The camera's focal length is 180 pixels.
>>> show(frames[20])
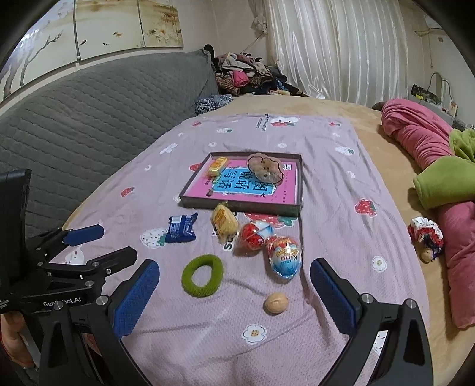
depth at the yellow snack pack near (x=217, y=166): 0.54 m
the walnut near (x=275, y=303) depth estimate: 0.23 m
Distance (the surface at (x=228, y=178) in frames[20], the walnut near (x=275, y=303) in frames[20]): 0.38 m
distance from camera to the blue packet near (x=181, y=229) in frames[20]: 0.38 m
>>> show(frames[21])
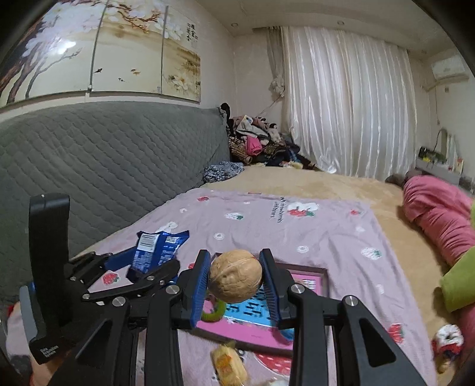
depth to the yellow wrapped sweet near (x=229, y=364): 0.21 m
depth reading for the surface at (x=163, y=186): 0.97 m
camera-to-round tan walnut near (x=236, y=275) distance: 0.09 m
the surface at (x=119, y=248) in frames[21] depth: 0.52 m
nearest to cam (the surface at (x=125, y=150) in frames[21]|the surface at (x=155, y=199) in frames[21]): The surface at (x=125, y=150) in frames[21]
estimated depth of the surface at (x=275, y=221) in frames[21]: 0.68 m
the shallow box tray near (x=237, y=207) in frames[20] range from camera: 0.42 m
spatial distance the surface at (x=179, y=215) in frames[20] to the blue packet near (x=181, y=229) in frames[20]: 0.04 m
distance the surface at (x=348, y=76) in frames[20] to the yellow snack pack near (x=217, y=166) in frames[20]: 2.59 m
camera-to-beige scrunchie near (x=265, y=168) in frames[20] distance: 0.49 m
